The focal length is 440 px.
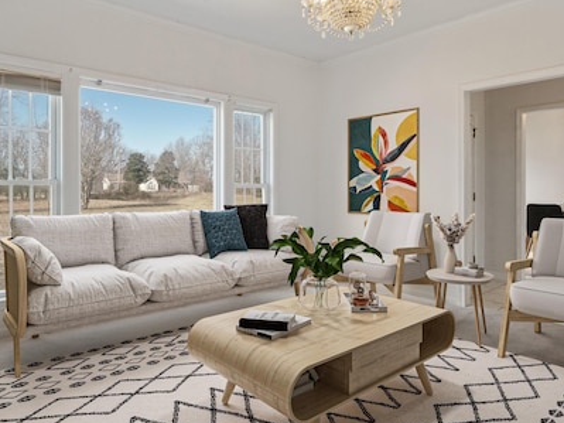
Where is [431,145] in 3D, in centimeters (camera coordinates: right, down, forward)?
(155, -70, 467)

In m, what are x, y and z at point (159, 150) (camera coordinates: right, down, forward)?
(-1.29, -0.64, 4.54)

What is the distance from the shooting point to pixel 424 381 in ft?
8.04

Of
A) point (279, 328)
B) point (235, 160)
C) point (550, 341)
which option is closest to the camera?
point (279, 328)

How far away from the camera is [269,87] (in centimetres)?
523

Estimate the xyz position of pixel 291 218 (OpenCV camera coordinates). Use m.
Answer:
(0.09, 0.06, 4.39)

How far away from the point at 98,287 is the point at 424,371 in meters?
2.02

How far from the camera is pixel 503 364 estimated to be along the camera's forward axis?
2.91m

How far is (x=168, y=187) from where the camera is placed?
464 centimetres

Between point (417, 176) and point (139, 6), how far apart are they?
10.7ft

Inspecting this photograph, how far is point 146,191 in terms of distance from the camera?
14.7 ft

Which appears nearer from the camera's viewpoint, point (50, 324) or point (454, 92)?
point (50, 324)

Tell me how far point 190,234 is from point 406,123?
8.59 feet

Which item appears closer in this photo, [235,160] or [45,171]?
[45,171]

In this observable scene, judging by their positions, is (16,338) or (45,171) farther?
(45,171)

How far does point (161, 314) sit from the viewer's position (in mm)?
3927

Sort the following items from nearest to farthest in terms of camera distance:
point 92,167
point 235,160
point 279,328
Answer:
point 279,328 < point 92,167 < point 235,160

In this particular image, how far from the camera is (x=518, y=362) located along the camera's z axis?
294cm

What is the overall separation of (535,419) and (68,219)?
3.23 metres

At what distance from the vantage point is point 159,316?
3.89 metres

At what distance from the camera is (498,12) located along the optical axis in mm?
4109

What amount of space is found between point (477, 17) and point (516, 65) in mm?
625

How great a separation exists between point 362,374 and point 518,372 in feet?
4.30
